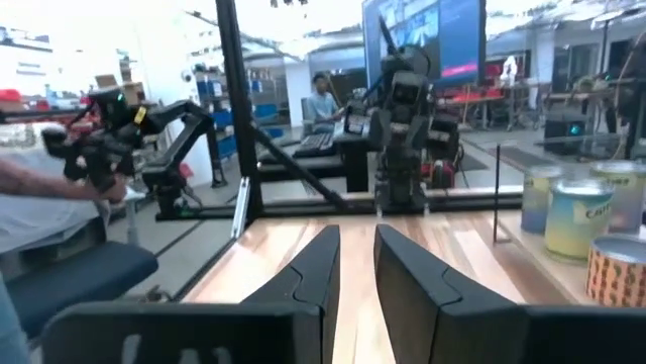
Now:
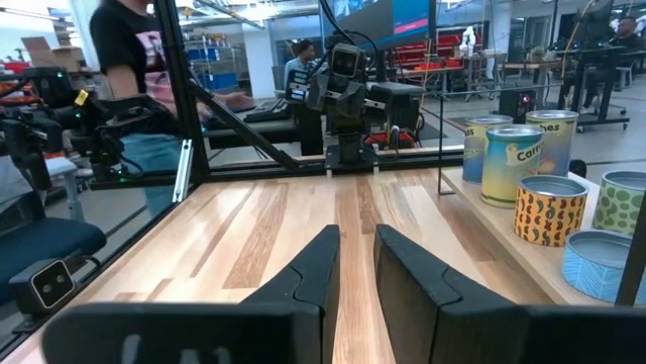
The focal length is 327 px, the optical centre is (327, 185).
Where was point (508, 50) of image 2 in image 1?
[552, 79]
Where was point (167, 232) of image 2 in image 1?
[229, 269]
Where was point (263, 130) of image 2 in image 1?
[311, 167]
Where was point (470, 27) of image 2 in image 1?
[511, 57]
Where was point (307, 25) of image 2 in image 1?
[346, 57]
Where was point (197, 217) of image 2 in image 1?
[255, 255]
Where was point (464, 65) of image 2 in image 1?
[505, 94]
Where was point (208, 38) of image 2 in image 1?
[253, 72]
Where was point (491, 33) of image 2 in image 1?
[533, 63]
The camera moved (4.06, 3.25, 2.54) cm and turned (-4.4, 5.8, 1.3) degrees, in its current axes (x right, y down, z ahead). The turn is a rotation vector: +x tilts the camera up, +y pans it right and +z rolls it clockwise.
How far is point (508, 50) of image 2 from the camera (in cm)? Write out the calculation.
Match in image 1: (552, 79)
Lens distortion: small
Without the rotation = (552, 79) rotated by (4.4, -5.8, -1.3) degrees = (509, 53)
Parallax in y = 53 − 50 = 3 px, too small to triangulate
Estimated depth ≈ 377.2 cm
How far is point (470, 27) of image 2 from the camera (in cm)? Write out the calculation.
Match in image 1: (511, 57)
Lens distortion: small
Without the rotation = (511, 57) rotated by (4.4, -5.8, -1.3) degrees = (472, 31)
Parallax in y = 31 − 27 = 4 px, too small to triangulate
Estimated depth ≈ 370.6 cm
